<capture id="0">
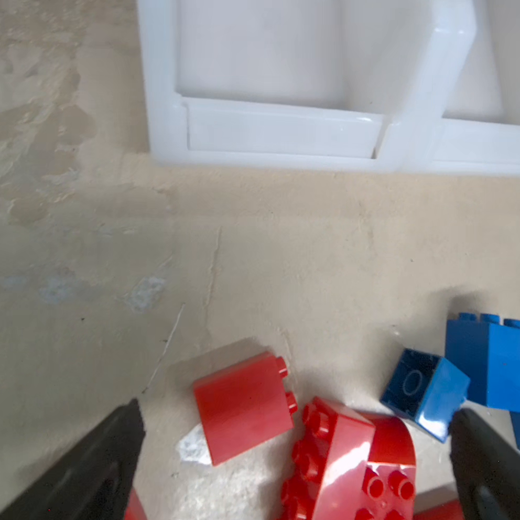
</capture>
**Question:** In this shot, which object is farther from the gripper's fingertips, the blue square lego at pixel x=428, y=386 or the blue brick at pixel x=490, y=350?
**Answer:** blue brick

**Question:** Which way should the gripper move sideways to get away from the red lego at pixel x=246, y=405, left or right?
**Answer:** right

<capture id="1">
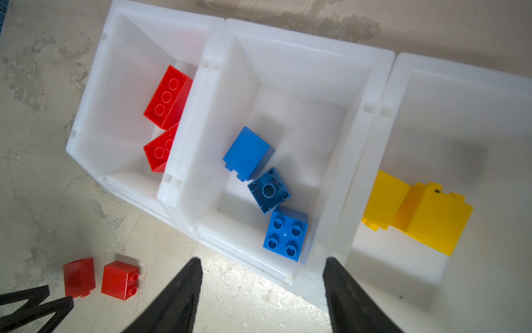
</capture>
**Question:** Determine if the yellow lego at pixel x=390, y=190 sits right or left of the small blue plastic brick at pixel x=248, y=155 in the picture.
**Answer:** right

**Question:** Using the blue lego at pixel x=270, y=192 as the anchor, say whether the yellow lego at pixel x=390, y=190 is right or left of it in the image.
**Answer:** right

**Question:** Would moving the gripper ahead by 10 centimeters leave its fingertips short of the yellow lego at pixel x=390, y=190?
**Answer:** no

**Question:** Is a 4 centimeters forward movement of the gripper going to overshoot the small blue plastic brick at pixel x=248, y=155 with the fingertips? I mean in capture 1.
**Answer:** no

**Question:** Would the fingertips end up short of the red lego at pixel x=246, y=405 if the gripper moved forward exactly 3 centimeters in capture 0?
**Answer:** yes

